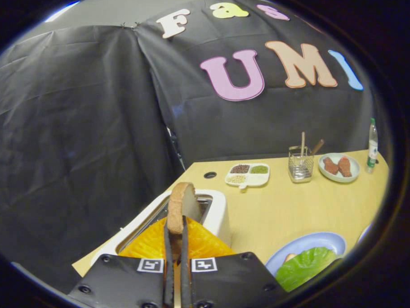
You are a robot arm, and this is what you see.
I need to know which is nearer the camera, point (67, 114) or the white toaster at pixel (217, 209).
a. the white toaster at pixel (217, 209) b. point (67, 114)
a.
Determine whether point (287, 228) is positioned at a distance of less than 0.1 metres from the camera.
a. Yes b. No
b.
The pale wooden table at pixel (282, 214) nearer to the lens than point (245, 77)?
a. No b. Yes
b.
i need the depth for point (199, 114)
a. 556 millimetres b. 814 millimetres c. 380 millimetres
b.
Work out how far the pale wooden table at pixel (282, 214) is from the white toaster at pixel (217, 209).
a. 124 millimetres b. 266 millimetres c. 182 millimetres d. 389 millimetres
b.
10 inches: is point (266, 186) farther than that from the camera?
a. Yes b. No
a.
